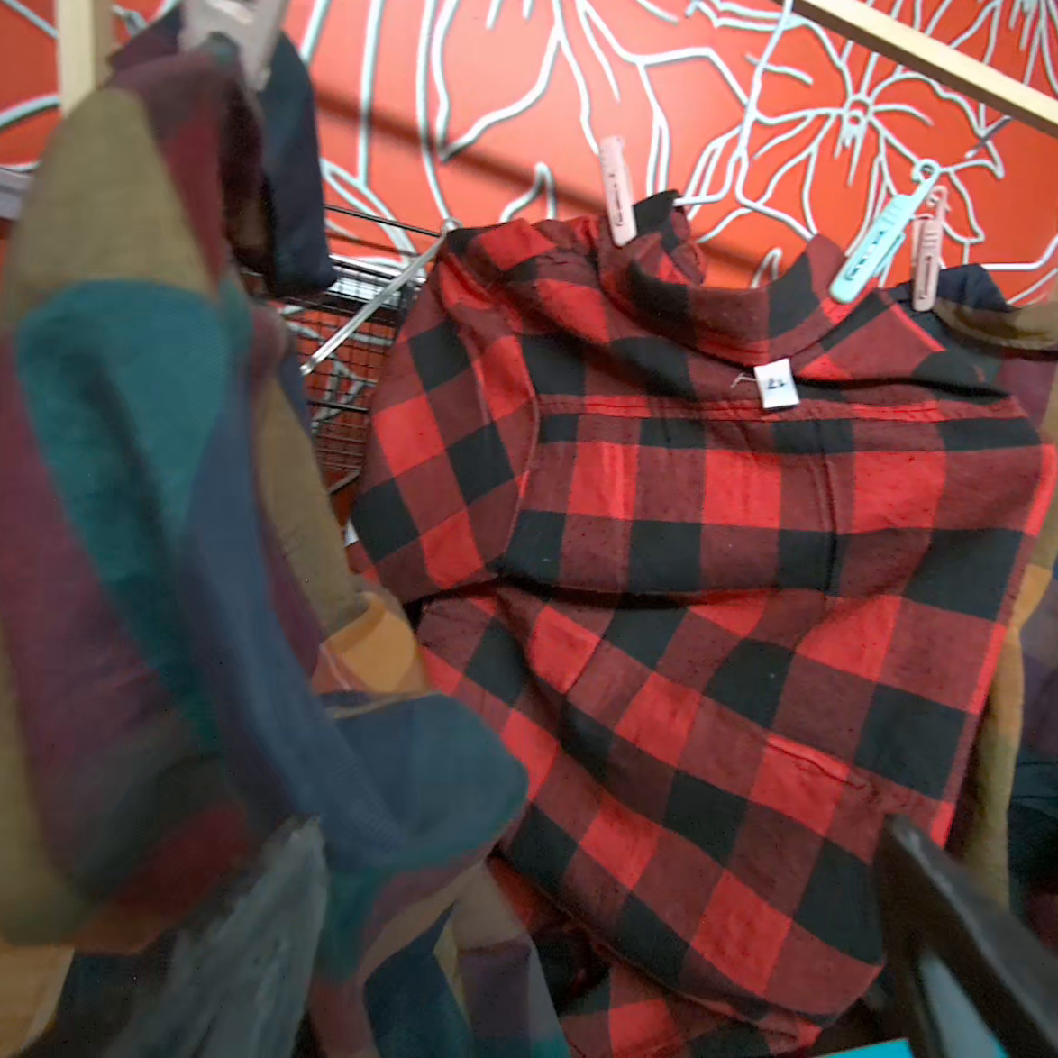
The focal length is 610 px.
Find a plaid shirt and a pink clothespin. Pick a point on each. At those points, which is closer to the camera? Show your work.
Plaid shirt: pixel (710, 587), depth ~ 33.0 cm
Pink clothespin: pixel (926, 275), depth ~ 42.0 cm
Depths: 33.0 < 42.0
Answer: plaid shirt
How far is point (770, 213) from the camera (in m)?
0.625
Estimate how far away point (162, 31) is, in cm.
16.7
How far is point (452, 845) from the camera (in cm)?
14.7
